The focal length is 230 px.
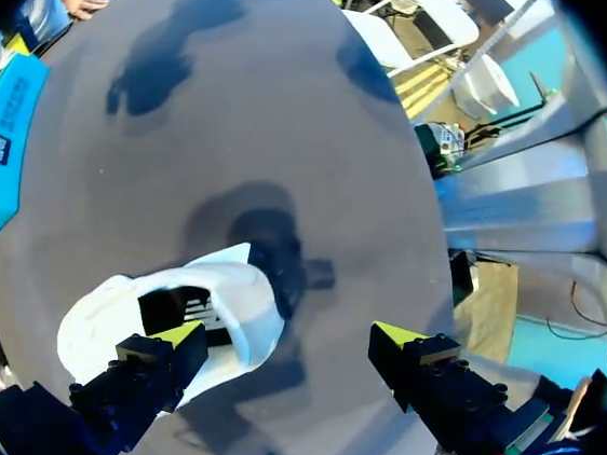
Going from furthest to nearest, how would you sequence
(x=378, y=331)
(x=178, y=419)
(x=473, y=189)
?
(x=473, y=189), (x=178, y=419), (x=378, y=331)

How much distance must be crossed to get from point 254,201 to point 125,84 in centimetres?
26.7

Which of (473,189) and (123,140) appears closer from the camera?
(123,140)

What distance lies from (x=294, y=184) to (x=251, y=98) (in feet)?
0.385

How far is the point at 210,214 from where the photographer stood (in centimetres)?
21.3

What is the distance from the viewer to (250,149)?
0.225m

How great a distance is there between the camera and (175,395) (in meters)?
0.058

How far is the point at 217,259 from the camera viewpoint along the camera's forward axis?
19.2cm

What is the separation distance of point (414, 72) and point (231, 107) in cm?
171.6

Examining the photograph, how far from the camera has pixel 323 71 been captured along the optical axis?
24.9 centimetres

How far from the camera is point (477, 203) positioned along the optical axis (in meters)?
0.441

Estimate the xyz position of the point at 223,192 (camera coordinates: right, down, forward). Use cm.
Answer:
(-8.0, -3.6, 21.7)

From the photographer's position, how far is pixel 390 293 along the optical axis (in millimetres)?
242

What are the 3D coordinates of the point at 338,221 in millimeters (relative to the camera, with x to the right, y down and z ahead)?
(37, -6, 236)

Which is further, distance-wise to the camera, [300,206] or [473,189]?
[473,189]

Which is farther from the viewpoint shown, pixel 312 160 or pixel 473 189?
pixel 473 189

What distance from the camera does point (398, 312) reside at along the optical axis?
9.56 inches

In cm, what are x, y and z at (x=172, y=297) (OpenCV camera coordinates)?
(-10.9, 5.8, 16.2)

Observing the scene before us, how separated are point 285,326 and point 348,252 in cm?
10.1

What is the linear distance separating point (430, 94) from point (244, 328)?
183.0cm

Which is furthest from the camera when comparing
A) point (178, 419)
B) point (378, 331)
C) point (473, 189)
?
point (473, 189)

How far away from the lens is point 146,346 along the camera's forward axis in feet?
0.186

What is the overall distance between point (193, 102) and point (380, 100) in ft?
0.772
